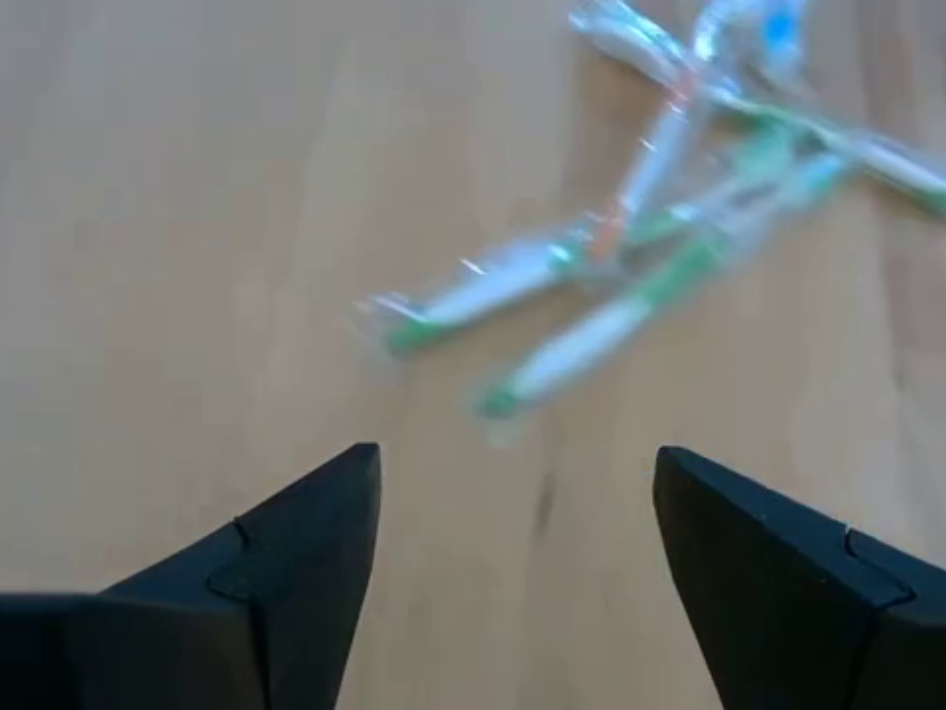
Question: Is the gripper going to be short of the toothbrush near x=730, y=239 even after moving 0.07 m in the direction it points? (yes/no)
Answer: yes

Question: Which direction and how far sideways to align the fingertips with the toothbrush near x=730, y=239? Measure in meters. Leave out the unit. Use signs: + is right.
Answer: 0.097

